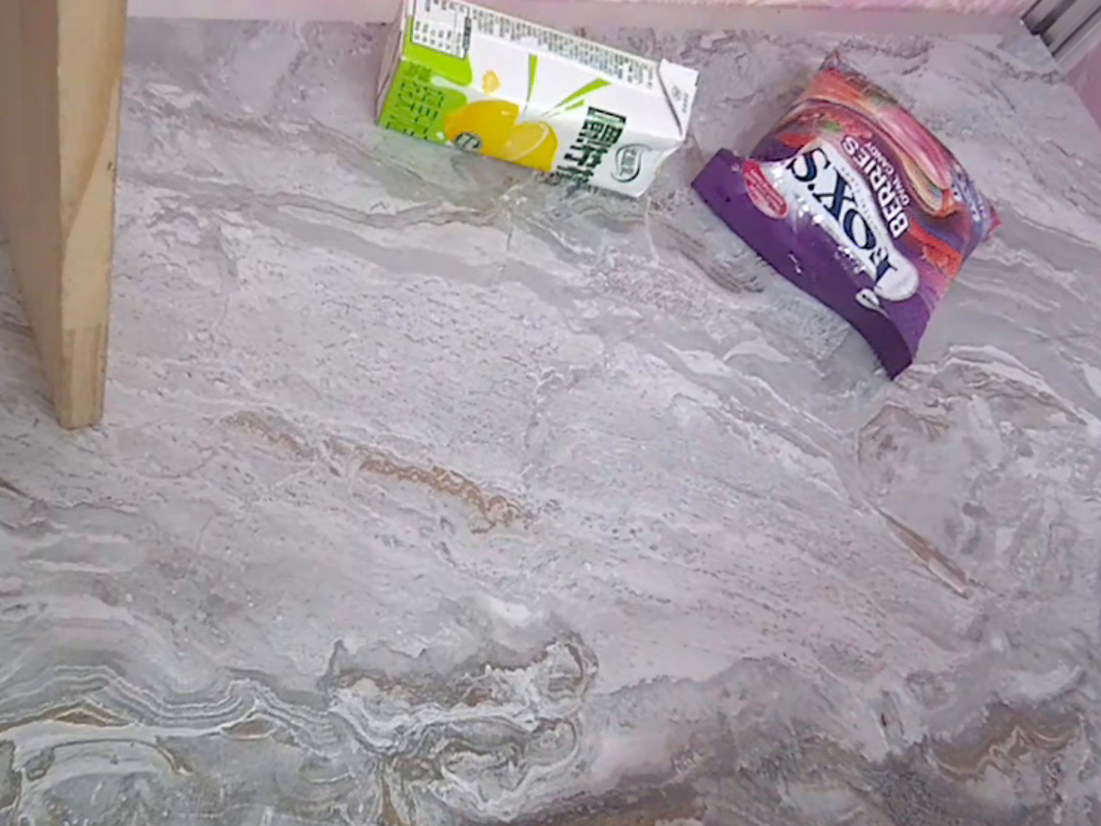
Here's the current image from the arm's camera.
Query: teleop here, will the purple snack packet fit between the pads at 46 millimeters open? Answer yes or no.
Result: No
Query: Let me know the length of the green-white carton.
Result: ~133 millimeters
